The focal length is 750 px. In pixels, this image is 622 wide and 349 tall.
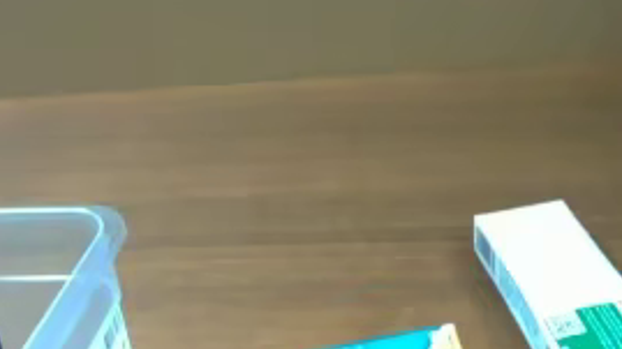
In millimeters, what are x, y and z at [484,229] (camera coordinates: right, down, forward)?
(90, 29, 388)

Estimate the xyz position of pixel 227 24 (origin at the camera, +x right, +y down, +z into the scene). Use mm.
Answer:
(-68, -126, 626)

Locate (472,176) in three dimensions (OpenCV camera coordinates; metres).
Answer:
(0.105, 0.001, 0.478)

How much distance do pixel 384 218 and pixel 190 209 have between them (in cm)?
12.7

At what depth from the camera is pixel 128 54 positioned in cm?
65.2

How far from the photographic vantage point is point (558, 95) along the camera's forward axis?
0.558 m

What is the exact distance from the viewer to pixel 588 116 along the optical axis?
52.3cm

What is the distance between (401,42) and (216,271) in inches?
10.91

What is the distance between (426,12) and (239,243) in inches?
10.38

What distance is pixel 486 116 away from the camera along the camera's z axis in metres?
0.543

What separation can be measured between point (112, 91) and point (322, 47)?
7.54 inches

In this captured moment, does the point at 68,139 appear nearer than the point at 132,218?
No

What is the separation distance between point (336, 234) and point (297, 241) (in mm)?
23

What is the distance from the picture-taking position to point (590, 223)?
1.379 feet

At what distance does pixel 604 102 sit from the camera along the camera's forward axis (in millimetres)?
537

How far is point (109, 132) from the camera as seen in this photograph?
60.2cm

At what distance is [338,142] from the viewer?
1.778ft

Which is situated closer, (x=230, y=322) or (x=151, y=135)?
(x=230, y=322)

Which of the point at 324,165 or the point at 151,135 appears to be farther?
the point at 151,135

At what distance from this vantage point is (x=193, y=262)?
0.443 metres

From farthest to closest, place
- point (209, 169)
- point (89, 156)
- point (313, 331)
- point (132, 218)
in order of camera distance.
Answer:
point (89, 156), point (209, 169), point (132, 218), point (313, 331)

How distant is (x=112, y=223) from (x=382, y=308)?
149 mm

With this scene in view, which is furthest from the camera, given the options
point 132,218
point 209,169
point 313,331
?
point 209,169
